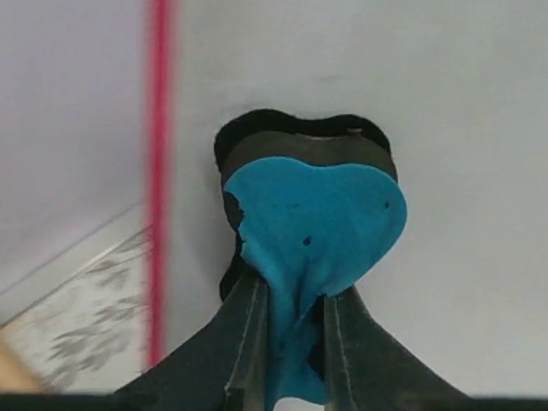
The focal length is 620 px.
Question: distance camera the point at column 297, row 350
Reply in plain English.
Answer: Roughly 12.7 centimeters.

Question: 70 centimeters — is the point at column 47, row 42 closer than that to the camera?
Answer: yep

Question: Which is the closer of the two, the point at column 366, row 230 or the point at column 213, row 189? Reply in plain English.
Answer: The point at column 366, row 230 is closest.

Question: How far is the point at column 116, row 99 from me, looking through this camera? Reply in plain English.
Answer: About 39.0 centimeters.

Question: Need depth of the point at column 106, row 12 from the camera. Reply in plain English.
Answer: 34.3 centimeters, roughly.

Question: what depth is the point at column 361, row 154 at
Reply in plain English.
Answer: Close to 12.1 centimeters.

